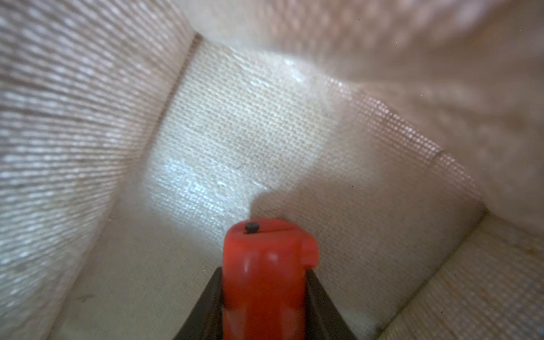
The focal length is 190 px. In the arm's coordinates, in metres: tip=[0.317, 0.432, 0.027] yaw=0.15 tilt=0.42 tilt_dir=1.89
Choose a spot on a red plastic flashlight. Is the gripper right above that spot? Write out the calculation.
Red plastic flashlight: pixel (265, 294)
Where the gripper would land: (265, 278)
Offset right in the picture ≈ 0.002 m
Offset up in the picture ≈ 0.011 m (measured parallel to the ground, though from here the point appears below the landing spot)
Picture right, in the arm's axes = (cos(yaw), sin(yaw)) = (cos(0.15), sin(0.15)) = (0.989, 0.149)
Picture up, in the arm's axes = (-sin(yaw), cos(yaw)) = (-0.149, 0.989)
Move = offset right × picture right + offset up × picture up = 0.002 × (0.989, 0.149) + 0.011 × (-0.149, 0.989) = (0.000, 0.011) m
New position = tip + move = (0.317, 0.432) + (0.000, 0.011) = (0.317, 0.443) m
Length of the move = √(0.000² + 0.011²) = 0.011 m
Lined up (within 0.02 m)? 0.011 < 0.02, so yes
